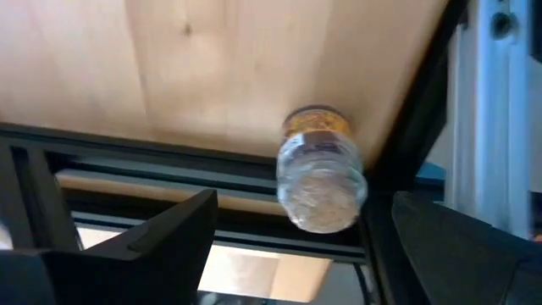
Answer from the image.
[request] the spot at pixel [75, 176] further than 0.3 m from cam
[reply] No
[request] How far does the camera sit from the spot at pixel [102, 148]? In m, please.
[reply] 0.166 m
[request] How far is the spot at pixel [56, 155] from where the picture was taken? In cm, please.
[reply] 16.9 cm
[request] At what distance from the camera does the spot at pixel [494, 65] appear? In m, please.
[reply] 0.098 m
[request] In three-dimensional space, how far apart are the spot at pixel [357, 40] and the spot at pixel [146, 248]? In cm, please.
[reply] 12.0 cm
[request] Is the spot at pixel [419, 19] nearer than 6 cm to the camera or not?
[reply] No
